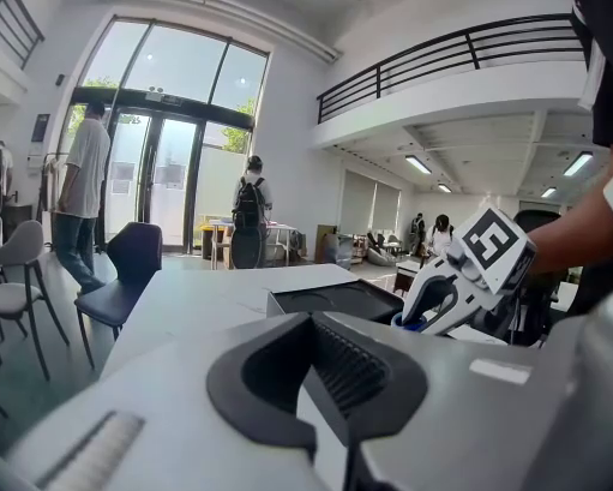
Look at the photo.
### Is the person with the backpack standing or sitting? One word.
Standing

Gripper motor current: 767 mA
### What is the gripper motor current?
The gripper motor current is 767 mA.

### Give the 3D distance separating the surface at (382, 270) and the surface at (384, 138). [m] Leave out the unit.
3.01

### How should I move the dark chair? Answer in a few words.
Lift it by the seat and backrest.

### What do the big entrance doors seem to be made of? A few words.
Glass with dark frames.

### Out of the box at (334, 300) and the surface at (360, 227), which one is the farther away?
surface at (360, 227)

